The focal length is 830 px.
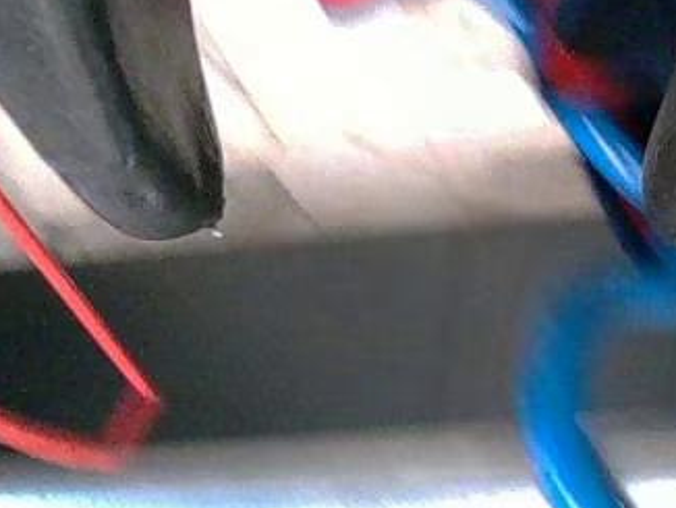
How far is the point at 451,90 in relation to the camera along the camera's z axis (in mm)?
1009

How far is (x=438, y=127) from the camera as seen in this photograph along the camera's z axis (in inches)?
41.52

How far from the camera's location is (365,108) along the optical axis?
41.93 inches

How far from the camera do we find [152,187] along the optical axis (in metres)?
0.084

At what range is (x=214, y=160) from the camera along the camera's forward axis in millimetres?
100

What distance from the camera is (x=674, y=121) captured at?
9.5cm

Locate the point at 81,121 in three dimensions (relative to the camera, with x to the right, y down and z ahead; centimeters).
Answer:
(-2.1, -1.1, 7.2)

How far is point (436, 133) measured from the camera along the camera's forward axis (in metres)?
1.064

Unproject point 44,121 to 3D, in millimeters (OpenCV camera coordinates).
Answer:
(-25, -11, 73)

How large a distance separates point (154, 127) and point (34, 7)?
0.053 ft

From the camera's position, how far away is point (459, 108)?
3.356 ft

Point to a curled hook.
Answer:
(571, 459)
